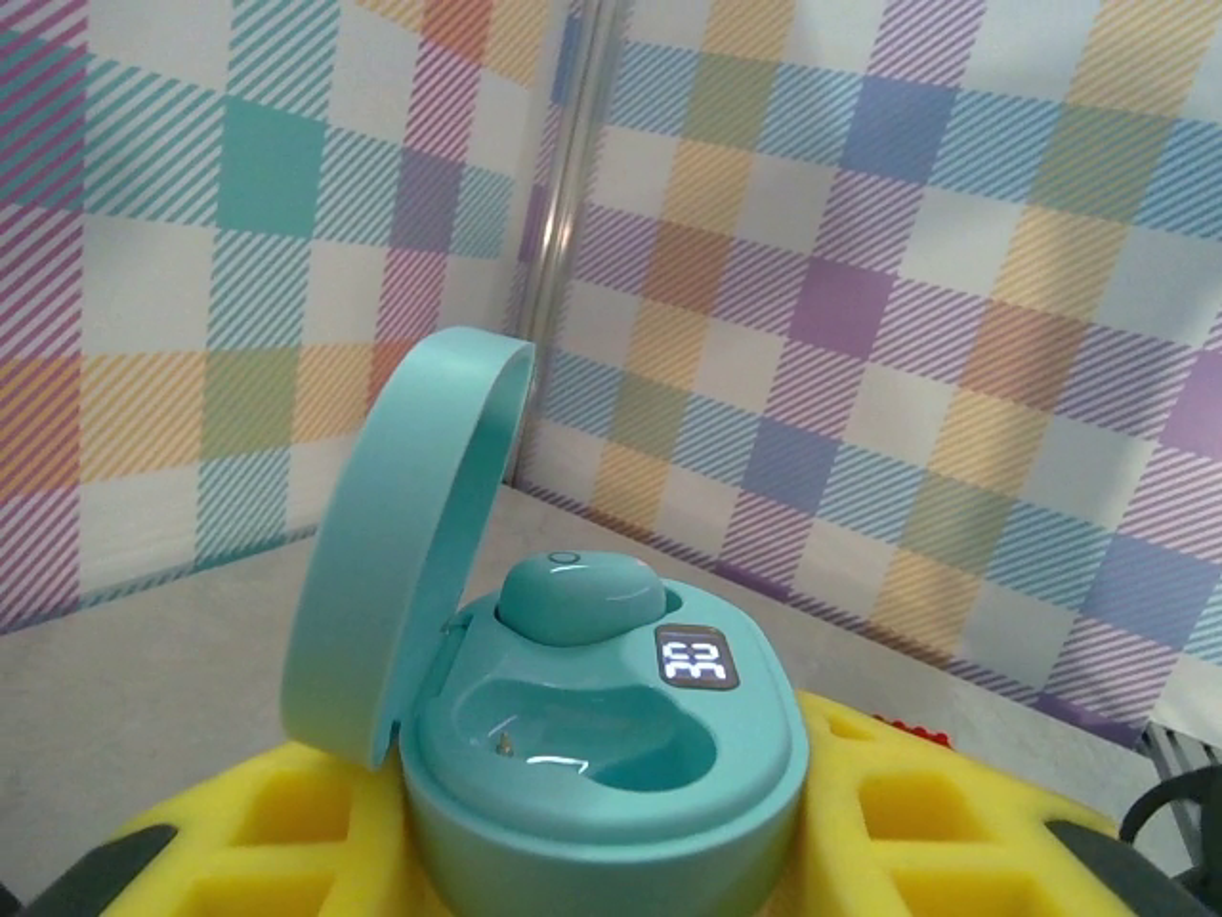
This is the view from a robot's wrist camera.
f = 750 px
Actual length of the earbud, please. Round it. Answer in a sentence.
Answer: Measured end to end, the earbud is approximately 0.02 m.
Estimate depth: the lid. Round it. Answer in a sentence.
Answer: Relative to the camera, the lid sits at a depth of 0.05 m.
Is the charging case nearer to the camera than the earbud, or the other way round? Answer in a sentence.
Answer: The earbud and the charging case differ in depth, and the closer of them is the charging case.
